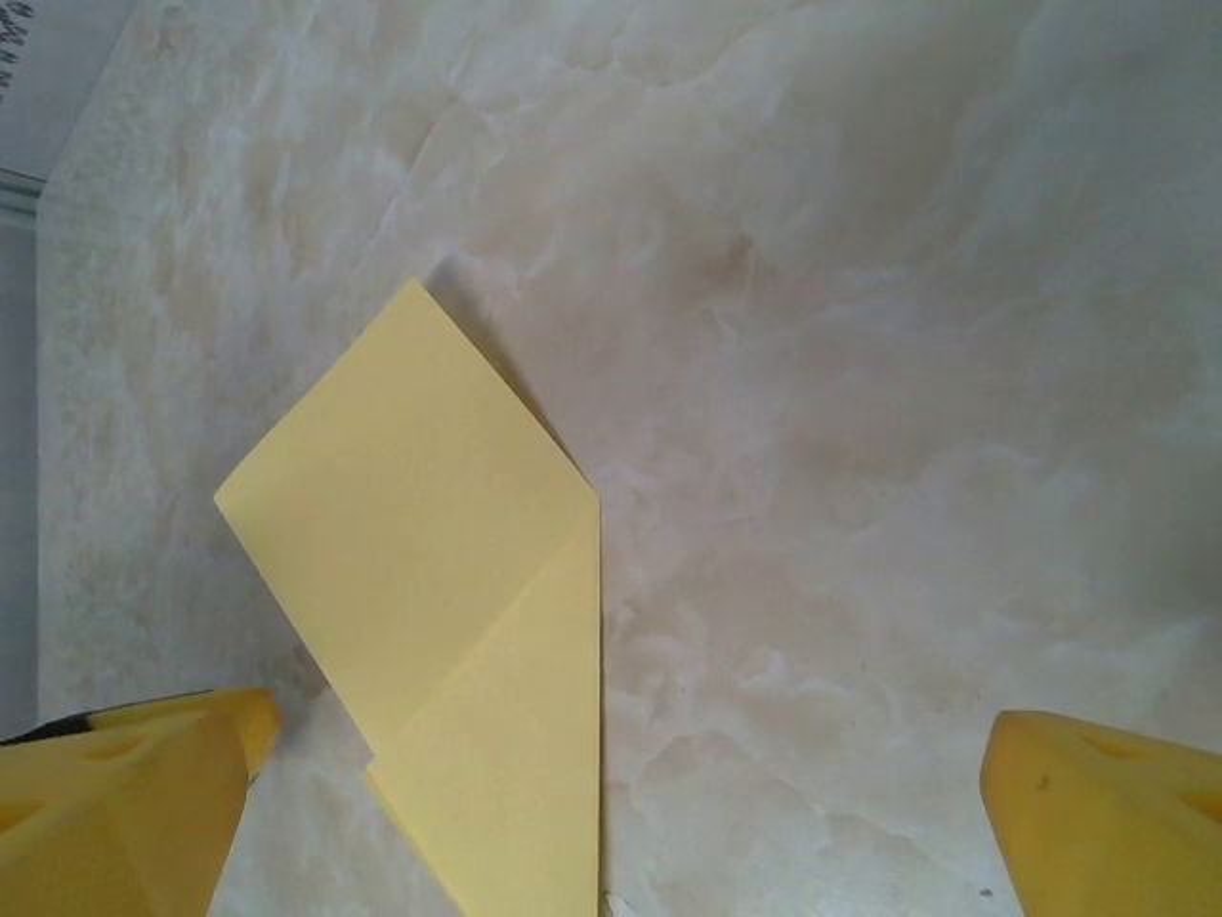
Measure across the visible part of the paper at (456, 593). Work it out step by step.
True span: about 15.5 cm
Edges: (334, 368), (596, 849)
Apparent span = sqrt((596 - 334)^2 + (849 - 368)^2) = 548 px
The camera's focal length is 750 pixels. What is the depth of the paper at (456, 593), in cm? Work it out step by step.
Distance = focal length * true span / apparent span = 750 * 15.5 / 548 = 21.2 cm
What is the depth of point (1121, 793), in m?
0.070
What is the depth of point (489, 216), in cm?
22.3
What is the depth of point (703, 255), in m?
0.169
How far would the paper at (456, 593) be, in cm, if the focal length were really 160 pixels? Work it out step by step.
Distance = focal length * true span / apparent span = 160 * 15.5 / 548 = 4.5 cm
